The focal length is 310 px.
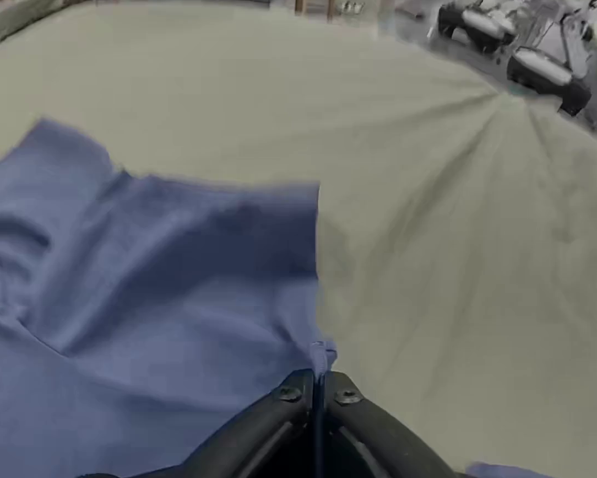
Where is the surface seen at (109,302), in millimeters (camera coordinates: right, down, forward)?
(-103, 35, 151)

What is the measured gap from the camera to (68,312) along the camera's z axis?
0.496 ft

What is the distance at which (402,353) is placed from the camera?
6.69 inches

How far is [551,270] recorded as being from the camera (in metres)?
0.215

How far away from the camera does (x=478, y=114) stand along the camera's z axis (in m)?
0.374

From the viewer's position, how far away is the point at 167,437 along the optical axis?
0.397 ft

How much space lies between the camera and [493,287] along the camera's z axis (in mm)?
201

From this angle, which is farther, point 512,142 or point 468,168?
point 512,142

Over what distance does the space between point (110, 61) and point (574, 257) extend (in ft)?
2.169

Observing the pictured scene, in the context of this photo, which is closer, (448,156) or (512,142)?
(448,156)

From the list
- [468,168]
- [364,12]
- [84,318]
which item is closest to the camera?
[84,318]

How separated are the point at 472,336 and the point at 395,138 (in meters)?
0.208

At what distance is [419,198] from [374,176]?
43mm

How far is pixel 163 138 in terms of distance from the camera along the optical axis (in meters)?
0.269

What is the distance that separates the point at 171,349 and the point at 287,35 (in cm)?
53.9

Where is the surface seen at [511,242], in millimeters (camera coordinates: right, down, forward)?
(183, 4, 230)

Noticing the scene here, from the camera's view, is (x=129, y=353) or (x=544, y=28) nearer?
(x=129, y=353)

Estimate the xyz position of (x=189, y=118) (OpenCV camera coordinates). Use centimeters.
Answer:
(-11.1, -12.1, 29.2)

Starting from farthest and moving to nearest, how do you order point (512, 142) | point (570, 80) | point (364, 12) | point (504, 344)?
point (364, 12), point (570, 80), point (512, 142), point (504, 344)

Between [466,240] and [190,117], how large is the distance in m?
0.281

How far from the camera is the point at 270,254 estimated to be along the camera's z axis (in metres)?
0.169

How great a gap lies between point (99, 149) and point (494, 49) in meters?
3.436

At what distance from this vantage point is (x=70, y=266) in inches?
6.61
